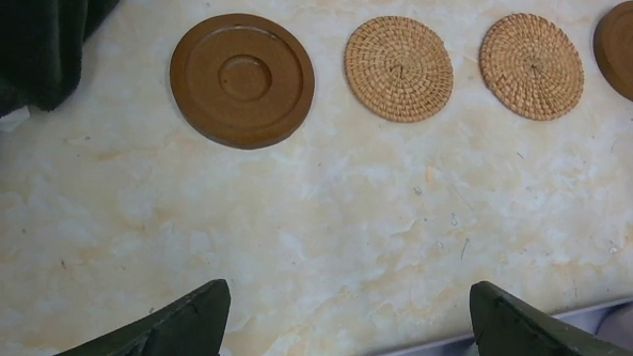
To line up with the gripper, the woven coaster at <397, 62> must be moved to the left in this image.
Compared with the jaws, the wooden disc at <242, 82> is further to the left in the image.
